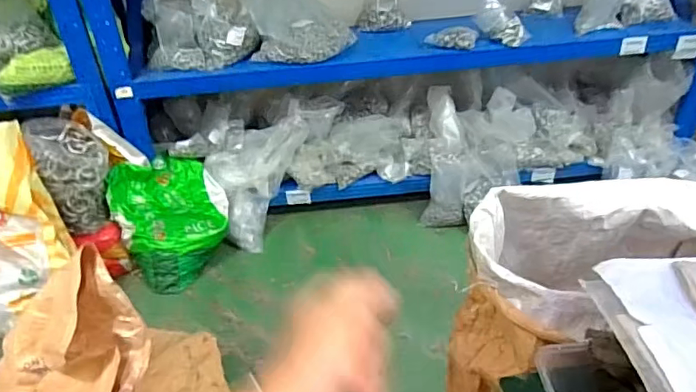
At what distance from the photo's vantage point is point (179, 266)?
162.2 centimetres

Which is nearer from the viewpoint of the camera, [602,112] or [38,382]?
[38,382]

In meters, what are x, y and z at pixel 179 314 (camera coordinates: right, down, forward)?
(-0.494, 0.347, 1.526)

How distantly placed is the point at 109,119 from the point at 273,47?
21.90 inches

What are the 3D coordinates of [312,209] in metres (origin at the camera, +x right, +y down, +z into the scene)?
(-0.126, 0.049, 1.885)

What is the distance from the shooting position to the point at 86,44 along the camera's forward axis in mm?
1508

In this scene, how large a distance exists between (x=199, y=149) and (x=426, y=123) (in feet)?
2.622

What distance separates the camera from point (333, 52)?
5.328 ft

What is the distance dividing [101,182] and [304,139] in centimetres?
65.1

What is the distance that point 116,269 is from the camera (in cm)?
166.9

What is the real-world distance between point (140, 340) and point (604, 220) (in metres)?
0.830

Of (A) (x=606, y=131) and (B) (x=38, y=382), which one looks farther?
(A) (x=606, y=131)

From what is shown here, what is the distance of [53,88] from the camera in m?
1.556

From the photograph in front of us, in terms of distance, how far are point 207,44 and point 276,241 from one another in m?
0.678

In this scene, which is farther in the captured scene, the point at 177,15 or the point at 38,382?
the point at 177,15

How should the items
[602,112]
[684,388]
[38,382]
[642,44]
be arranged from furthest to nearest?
1. [602,112]
2. [642,44]
3. [38,382]
4. [684,388]

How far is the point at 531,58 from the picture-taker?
1.651 metres

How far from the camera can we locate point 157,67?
1.627m

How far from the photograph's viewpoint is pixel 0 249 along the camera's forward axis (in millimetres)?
1398

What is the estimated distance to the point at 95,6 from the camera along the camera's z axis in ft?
4.779

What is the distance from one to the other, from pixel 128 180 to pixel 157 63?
1.270 ft

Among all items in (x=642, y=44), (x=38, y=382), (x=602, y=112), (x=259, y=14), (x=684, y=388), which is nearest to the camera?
(x=684, y=388)

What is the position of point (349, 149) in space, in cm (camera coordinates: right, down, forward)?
(0.3, -16.0, 182.7)
